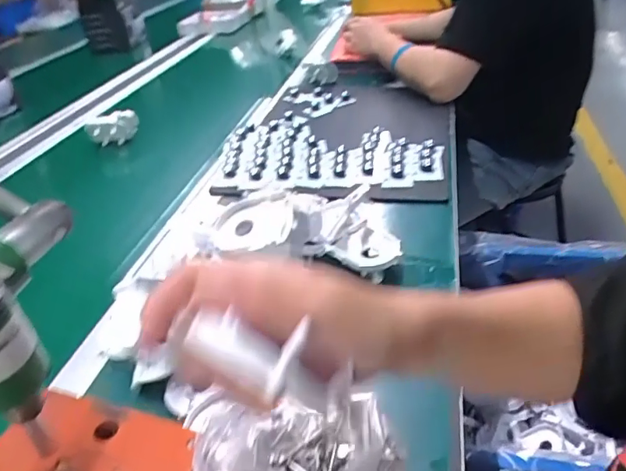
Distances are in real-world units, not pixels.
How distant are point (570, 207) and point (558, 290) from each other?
3.205 feet

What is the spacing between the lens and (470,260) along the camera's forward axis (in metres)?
0.83

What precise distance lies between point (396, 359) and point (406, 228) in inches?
14.98

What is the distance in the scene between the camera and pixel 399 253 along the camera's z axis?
580 mm

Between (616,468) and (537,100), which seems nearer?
(616,468)

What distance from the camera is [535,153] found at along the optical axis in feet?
3.48

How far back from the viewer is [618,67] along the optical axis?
2.28m

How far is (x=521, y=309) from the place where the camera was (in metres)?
0.32

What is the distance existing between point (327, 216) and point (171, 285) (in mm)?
442

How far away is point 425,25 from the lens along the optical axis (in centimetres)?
116.1

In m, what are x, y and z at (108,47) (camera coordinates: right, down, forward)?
(-0.698, -0.642, 1.705)

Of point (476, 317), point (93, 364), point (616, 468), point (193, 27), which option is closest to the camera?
point (616, 468)

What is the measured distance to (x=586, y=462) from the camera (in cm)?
53.4

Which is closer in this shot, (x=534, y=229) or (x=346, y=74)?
(x=346, y=74)

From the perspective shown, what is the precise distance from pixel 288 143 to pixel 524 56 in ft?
1.48

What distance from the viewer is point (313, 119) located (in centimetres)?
96.0

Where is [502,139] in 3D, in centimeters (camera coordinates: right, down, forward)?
(40.5, -20.4, 106.6)

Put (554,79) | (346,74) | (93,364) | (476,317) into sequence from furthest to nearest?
(346,74) > (554,79) > (93,364) > (476,317)

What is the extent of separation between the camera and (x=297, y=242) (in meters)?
0.55

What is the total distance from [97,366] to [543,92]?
89.2 cm

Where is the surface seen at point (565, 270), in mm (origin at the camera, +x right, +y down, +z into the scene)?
(408, 56, 807)

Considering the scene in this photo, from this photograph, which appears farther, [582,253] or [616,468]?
[582,253]

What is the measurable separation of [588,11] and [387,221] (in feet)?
2.02
